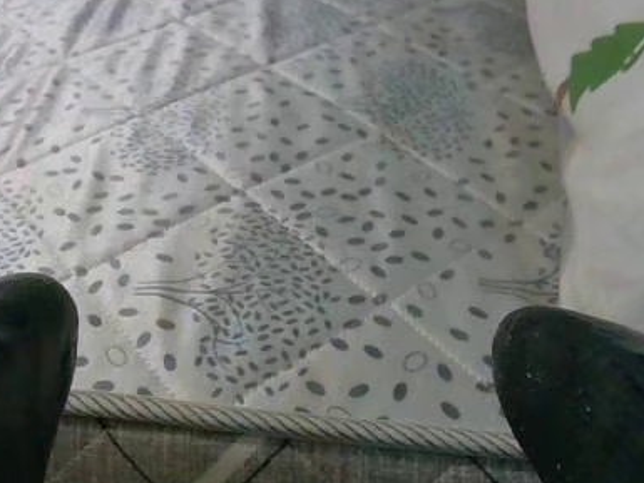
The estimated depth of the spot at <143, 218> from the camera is 35 centimetres.
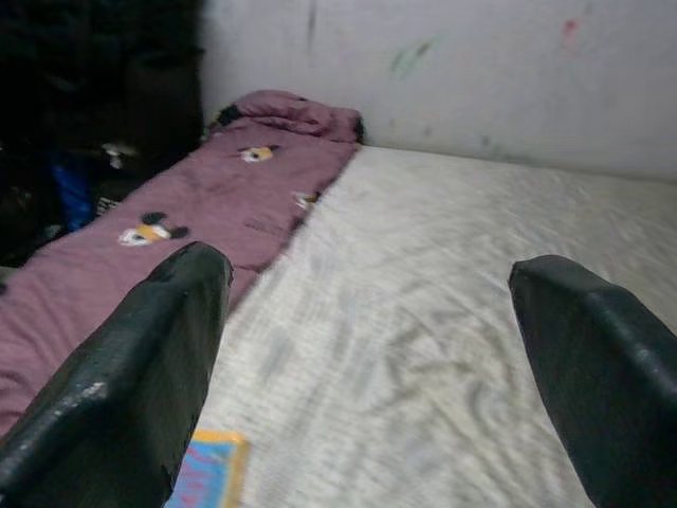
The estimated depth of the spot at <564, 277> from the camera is 8 centimetres.
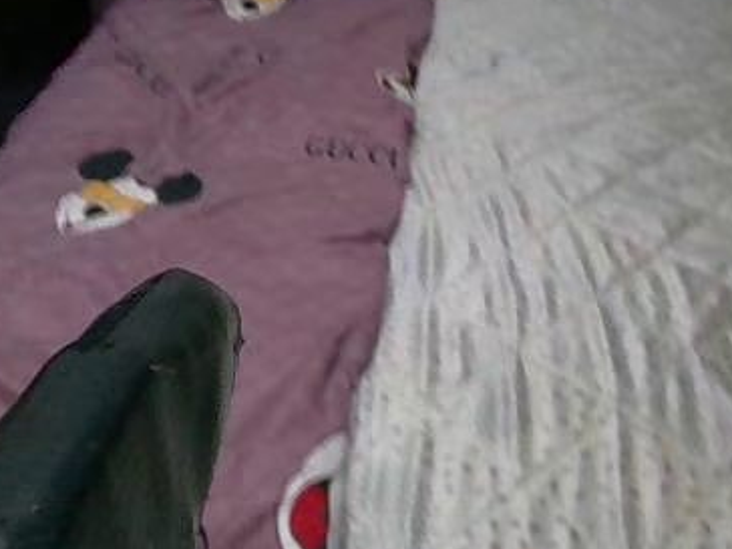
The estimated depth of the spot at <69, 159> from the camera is 88 centimetres.
